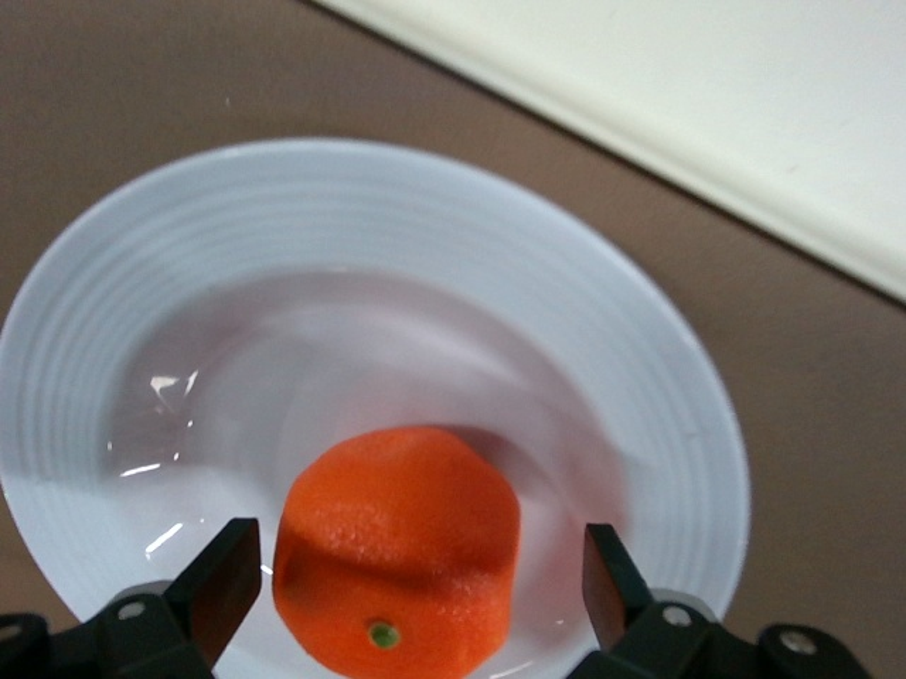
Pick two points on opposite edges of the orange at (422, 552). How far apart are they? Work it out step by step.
Physical size ≈ 6.3 cm
Endpoints: (275, 552), (518, 552)
Size in pixels = 518 - 275 = 243 px
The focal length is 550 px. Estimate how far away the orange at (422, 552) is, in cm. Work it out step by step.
Distance from the camera = focal length * physical size / size in pixels = 550 * 6.3 / 243 = 14.3 cm
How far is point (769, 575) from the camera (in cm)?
18.1
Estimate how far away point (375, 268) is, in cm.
14.2
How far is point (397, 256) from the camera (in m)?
0.140
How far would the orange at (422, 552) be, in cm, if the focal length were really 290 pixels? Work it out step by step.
Distance from the camera = focal length * physical size / size in pixels = 290 * 6.3 / 243 = 7.5 cm
